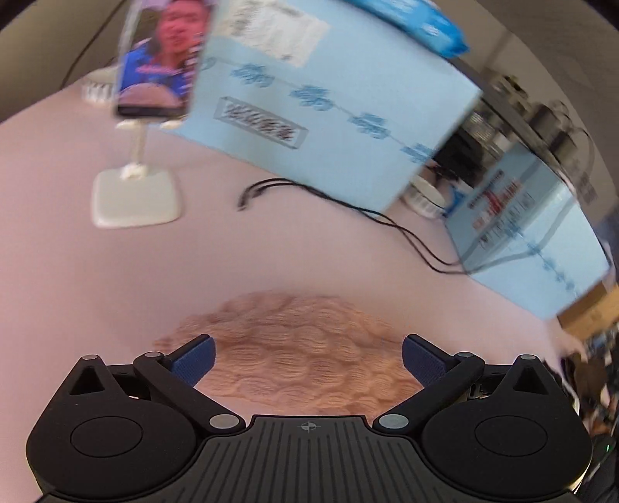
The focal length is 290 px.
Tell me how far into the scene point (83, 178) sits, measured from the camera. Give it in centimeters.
25 cm
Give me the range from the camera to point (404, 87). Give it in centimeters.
31 cm
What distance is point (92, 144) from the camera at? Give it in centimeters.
28 cm
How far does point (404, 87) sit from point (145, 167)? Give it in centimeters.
34 cm
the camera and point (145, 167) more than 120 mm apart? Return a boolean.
True
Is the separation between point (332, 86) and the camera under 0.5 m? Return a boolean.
True
